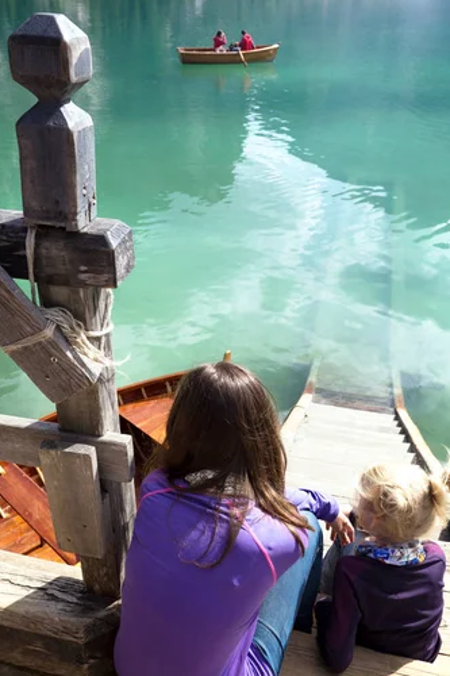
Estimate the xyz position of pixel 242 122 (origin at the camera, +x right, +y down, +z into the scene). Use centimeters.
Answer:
(54, -662, 2023)

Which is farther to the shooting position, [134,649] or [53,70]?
[134,649]

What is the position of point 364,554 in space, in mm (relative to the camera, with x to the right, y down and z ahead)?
(440, 686, 2057)

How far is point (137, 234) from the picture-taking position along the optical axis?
12177 millimetres

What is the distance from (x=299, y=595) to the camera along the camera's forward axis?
2.02 m

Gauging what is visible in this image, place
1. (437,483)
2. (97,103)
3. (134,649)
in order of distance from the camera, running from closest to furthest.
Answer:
(134,649) → (437,483) → (97,103)

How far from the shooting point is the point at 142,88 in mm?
24383

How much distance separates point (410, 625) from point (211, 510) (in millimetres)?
986

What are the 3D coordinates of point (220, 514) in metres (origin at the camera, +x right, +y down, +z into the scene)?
(-0.01, 0.41, 1.52)

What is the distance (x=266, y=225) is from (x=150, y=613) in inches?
471

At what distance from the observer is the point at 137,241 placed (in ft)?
40.0

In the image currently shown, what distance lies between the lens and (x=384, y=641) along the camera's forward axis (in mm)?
2129

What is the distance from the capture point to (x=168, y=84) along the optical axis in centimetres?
2513

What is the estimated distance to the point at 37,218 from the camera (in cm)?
160

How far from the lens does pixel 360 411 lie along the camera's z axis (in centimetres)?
628

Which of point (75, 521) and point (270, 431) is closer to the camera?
point (270, 431)

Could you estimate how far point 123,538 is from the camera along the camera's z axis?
6.95ft

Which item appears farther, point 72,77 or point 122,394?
point 122,394

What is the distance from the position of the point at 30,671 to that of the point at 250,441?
1189mm

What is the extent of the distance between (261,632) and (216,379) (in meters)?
0.81

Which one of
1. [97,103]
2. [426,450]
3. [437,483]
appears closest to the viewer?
[437,483]

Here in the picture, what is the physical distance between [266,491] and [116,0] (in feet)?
195

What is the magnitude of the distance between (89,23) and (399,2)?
3728 cm
